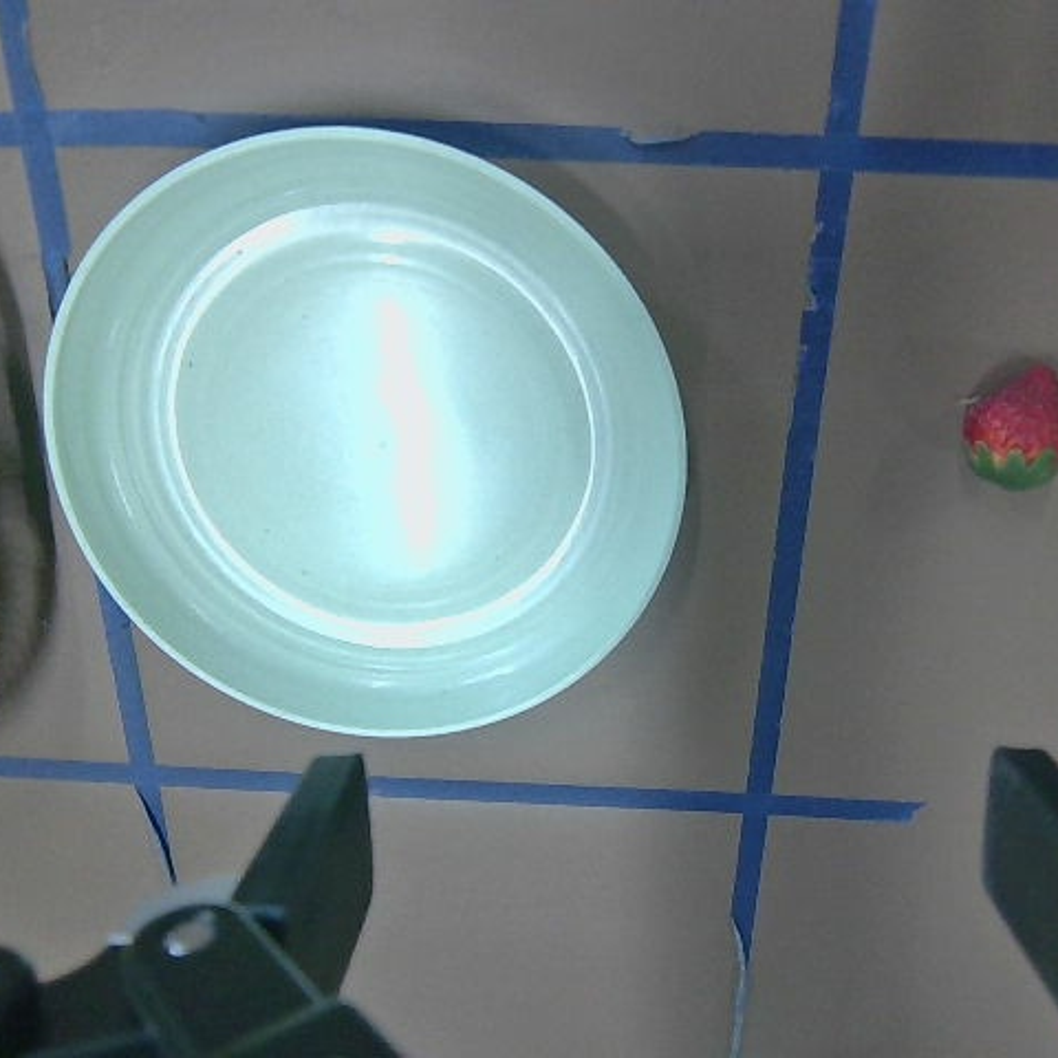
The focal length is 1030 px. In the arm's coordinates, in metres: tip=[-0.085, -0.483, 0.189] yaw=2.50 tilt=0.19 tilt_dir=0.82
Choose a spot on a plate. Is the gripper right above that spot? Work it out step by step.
Plate: at (366, 439)
Where the gripper would land: (660, 441)
Gap right in the image ~ -0.095 m
Gap up in the image ~ -0.003 m
Image right, in the arm's axes = (cos(yaw), sin(yaw)) = (cos(2.50), sin(2.50)) = (-0.801, 0.598)
Image up, in the arm's axes = (-sin(yaw), cos(yaw)) = (-0.598, -0.801)
Move = gap right * image right + gap up * image up = -0.095 * (-0.801, 0.598) + (-0.003) * (-0.598, -0.801) = (0.078, -0.054) m
Target = tip + move = (-0.085, -0.483) + (0.078, -0.054) = (-0.007, -0.537) m
Length of the move = sqrt(0.078**2 + (-0.054)**2) = 0.095 m
Lined up (within 0.02 m)? 0.095 >= 0.02, so no
